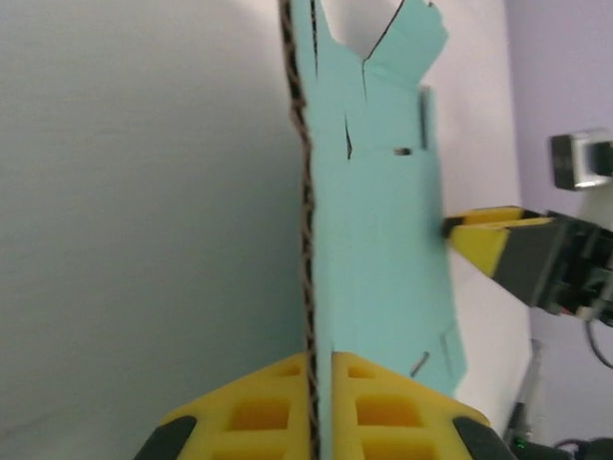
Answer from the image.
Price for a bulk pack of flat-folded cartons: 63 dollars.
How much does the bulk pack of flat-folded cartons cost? The bulk pack costs 63 dollars.
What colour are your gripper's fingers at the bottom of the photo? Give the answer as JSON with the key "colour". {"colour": "yellow"}
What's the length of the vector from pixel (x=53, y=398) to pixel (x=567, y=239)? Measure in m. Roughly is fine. 0.26 meters
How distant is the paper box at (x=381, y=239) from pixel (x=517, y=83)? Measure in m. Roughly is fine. 0.62 meters
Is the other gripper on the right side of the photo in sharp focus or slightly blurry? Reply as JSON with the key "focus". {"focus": "slightly blurry"}
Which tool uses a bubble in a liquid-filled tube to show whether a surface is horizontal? A spirit level.
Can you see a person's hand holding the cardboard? No, no hand is visible.
